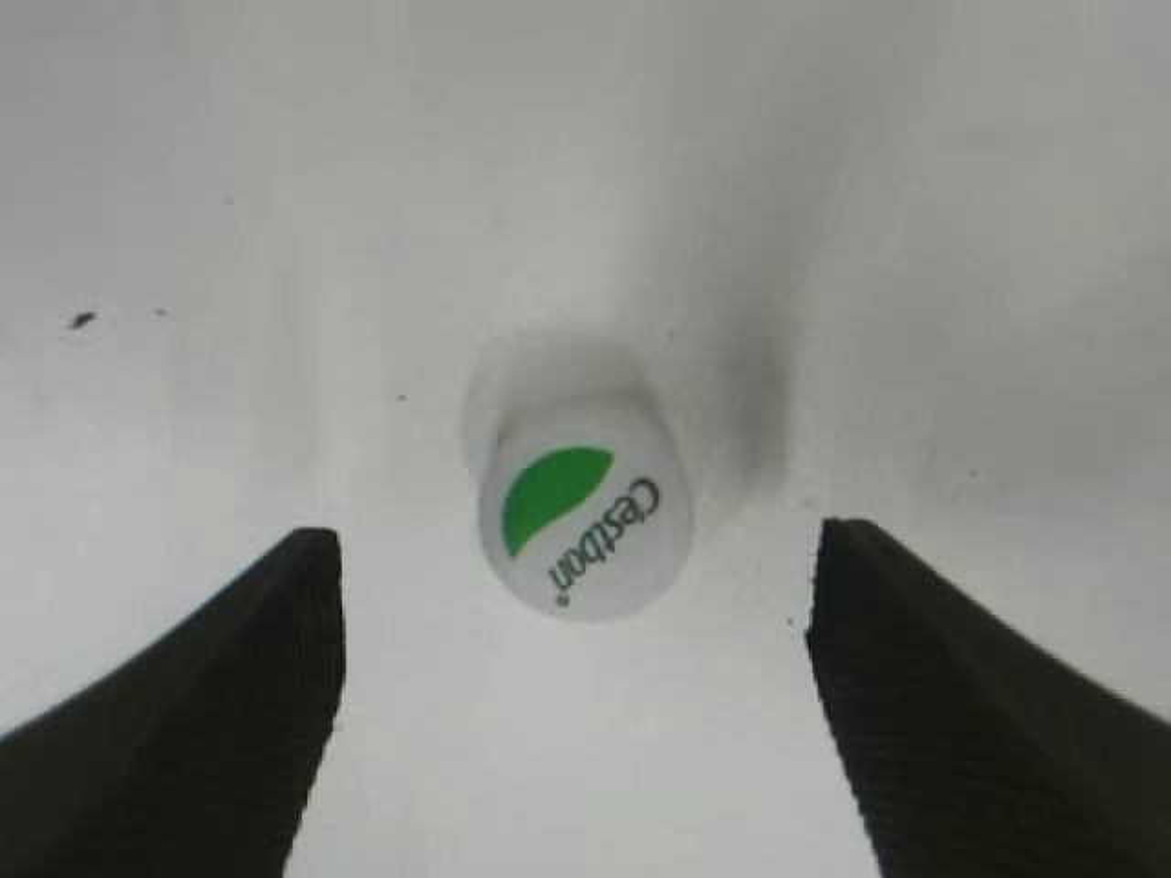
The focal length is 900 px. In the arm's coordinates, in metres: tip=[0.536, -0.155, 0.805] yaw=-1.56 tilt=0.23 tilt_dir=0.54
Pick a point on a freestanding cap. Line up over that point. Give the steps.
Freestanding cap: pixel (584, 520)
Where the gripper would land: (583, 583)
Error right in the image ≈ 0.000 m
Error up in the image ≈ 0.009 m
Image right, in the arm's axes = (cos(yaw), sin(yaw)) = (cos(-1.56), sin(-1.56)) = (0.011, -1.000)
Image up, in the arm's axes = (-sin(yaw), cos(yaw)) = (1.000, 0.011)
Move = error right * image right + error up * image up = 0.000 * (0.011, -1.000) + 0.009 * (1.000, 0.011) = (0.009, 0.000) m
Goal = tip + move = (0.536, -0.155) + (0.009, 0.000) = (0.545, -0.155) m
Length of the move = sqrt(0.009^2 + 0.000^2) = 0.009 m
Lined up to begin with (within 0.02 m)? 0.009 < 0.02, so yes
